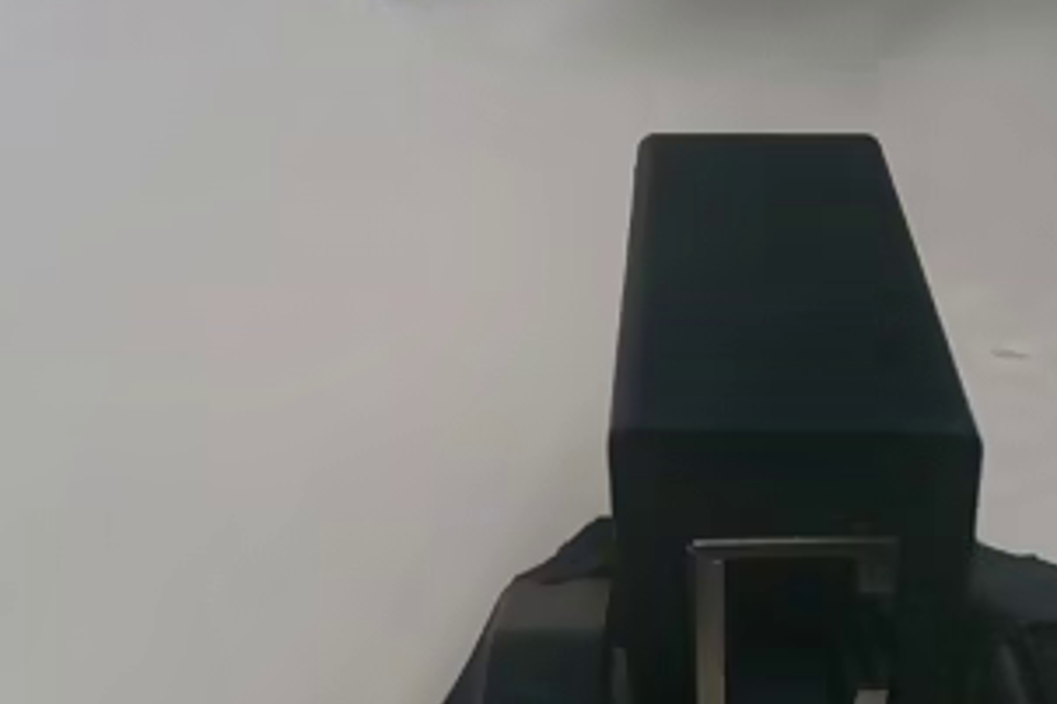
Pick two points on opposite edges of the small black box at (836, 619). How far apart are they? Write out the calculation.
True span ≈ 1.9 cm
Edge pixels: (617, 619), (964, 619)
Apparent span = 964 − 617 = 347 px
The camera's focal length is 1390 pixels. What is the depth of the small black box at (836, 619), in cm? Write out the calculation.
Distance from the camera = focal length × true span ÷ apparent span = 1390 × 1.9 ÷ 347 = 7.6 cm
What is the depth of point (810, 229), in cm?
9.8
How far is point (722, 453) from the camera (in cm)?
7.3
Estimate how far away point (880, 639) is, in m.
0.076
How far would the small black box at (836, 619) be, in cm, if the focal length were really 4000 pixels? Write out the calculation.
Distance from the camera = focal length × true span ÷ apparent span = 4000 × 1.9 ÷ 347 = 21.9 cm
